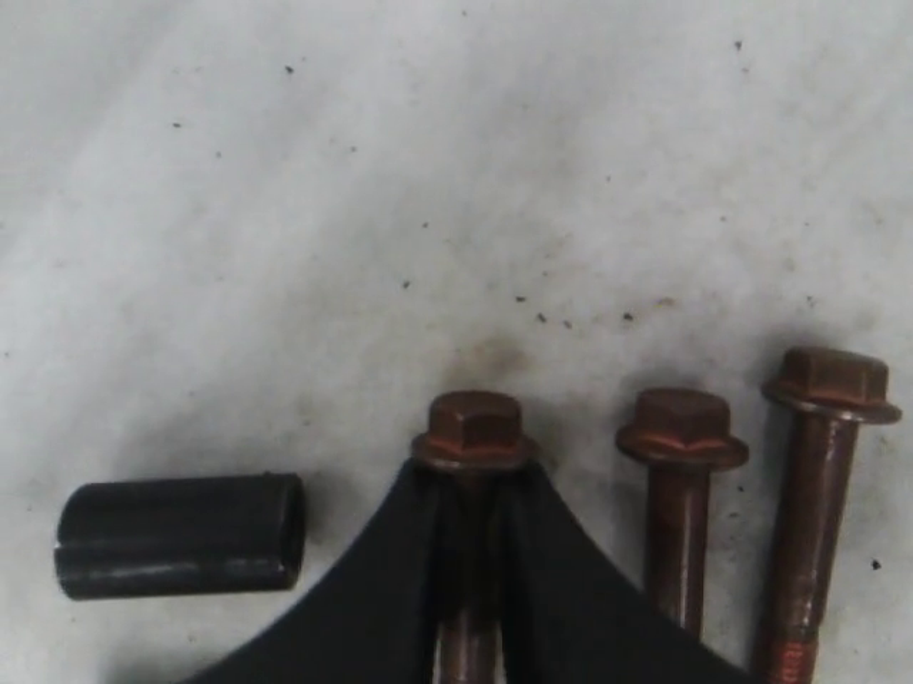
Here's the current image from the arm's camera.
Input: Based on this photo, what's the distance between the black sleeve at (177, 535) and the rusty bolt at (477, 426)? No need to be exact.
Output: 2 inches
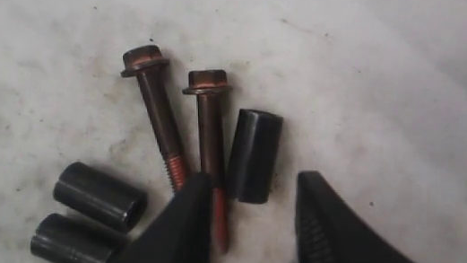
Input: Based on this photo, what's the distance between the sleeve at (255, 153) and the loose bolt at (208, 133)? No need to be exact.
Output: 1 inch
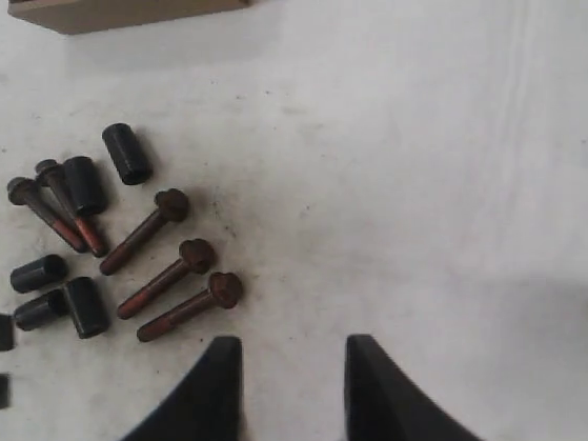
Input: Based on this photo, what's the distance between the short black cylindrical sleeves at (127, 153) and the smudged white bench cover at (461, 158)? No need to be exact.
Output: 7 inches
